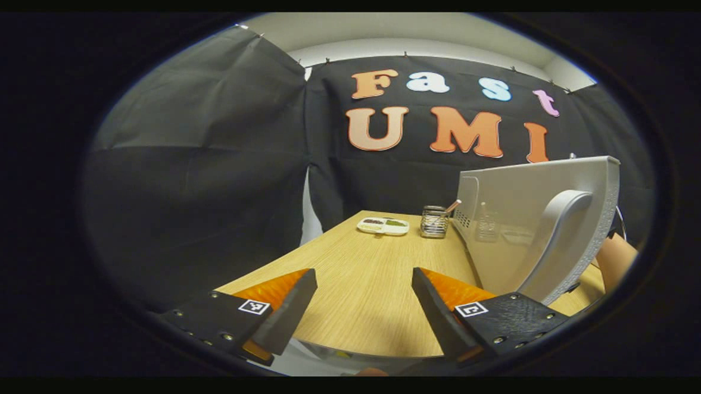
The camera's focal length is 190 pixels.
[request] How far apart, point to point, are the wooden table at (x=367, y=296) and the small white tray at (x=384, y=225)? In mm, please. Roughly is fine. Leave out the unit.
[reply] 362
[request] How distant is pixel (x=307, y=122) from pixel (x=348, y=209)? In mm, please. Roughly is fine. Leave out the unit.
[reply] 640
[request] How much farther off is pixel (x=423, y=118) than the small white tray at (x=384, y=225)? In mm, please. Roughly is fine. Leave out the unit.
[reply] 237
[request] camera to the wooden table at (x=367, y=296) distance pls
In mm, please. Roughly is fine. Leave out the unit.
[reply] 257
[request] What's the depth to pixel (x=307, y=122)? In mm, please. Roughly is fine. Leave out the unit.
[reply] 1044
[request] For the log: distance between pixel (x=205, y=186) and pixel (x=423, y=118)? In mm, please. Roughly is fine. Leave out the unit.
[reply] 1023
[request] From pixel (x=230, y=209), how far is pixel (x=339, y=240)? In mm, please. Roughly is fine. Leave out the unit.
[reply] 483
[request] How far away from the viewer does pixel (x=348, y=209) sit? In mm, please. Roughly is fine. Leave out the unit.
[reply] 1078
